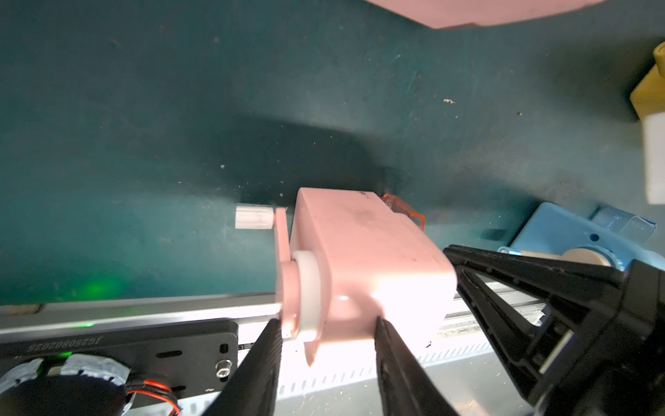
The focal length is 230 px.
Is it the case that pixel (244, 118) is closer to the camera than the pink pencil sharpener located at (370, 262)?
no
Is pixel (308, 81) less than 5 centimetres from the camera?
no
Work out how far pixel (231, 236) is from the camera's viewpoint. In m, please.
0.140
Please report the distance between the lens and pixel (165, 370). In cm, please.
15.5
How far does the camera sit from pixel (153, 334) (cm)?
14.6
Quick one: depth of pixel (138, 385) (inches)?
5.8
